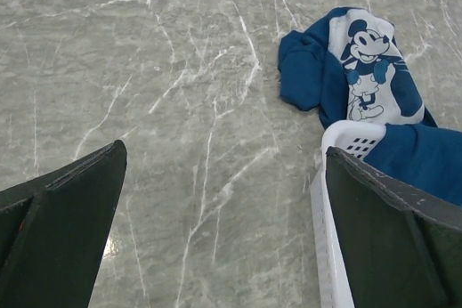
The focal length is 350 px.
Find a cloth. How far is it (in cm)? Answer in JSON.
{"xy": [343, 67], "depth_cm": 48.1}
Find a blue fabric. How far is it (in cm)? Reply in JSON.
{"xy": [441, 162], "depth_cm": 39.7}
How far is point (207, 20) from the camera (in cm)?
52.2
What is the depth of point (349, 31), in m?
0.48
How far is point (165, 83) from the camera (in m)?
0.45
